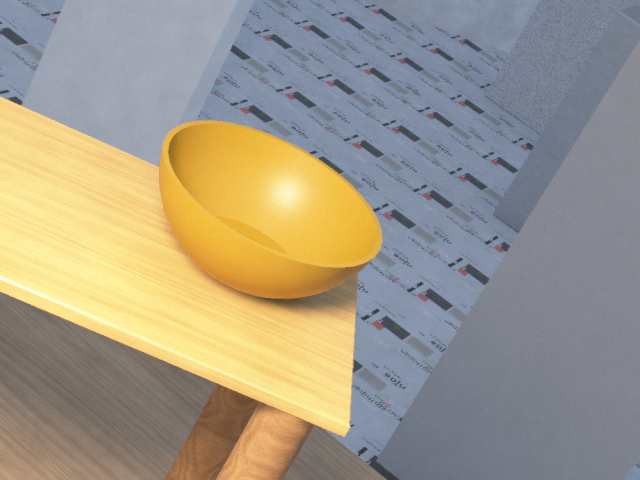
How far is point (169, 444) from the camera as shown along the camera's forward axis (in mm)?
1074

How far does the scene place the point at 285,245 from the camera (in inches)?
32.34

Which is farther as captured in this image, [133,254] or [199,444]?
[199,444]

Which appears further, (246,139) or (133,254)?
(246,139)

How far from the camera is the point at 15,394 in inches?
41.08

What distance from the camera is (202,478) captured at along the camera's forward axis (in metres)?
0.906

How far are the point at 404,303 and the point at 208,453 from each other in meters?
1.931

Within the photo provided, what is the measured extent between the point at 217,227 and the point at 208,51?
5.967 ft

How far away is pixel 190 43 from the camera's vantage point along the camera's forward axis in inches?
99.55

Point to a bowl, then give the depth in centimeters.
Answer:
(263, 210), 82.9 centimeters

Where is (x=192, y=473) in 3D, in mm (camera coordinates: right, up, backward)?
(-74, -136, -905)

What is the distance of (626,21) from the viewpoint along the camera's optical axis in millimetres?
3072

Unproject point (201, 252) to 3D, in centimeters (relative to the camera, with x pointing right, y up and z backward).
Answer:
(-5.7, -0.6, -74.4)

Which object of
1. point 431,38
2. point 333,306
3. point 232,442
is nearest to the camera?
point 333,306

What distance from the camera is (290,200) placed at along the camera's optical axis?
83.1 cm

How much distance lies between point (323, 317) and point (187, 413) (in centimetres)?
34.6

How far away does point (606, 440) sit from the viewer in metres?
2.173

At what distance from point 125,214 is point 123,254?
37 mm
